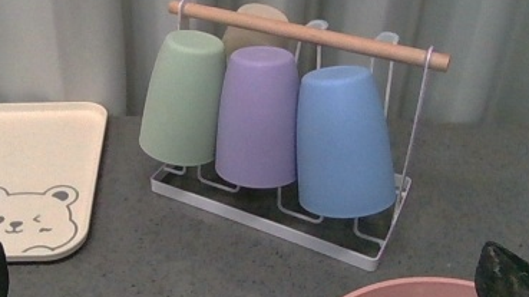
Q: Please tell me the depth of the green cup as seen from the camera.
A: Its depth is about 48.4 cm.
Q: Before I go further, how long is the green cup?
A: I'd put the green cup at 11.9 cm.
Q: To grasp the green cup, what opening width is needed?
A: 6.6 cm wide.
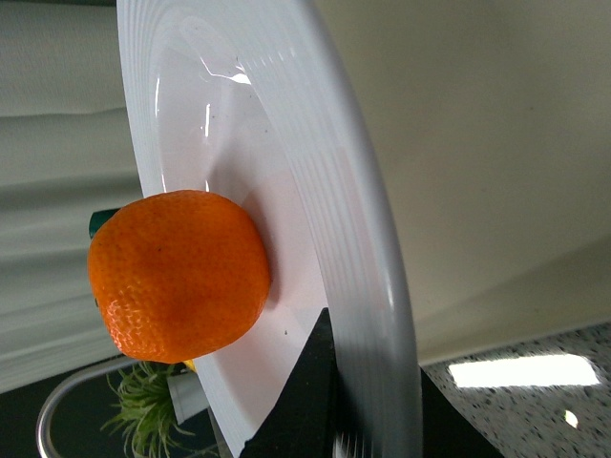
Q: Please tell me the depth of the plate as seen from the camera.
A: Its depth is about 14.3 cm.
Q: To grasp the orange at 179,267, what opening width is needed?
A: 6.3 cm wide.
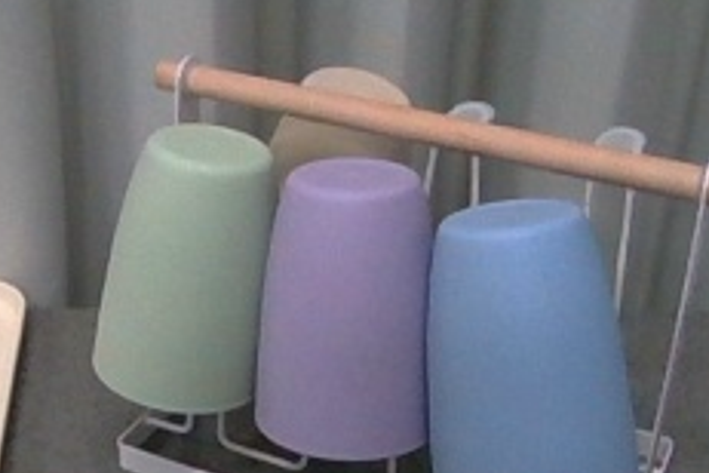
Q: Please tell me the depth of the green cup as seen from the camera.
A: Its depth is about 48.8 cm.
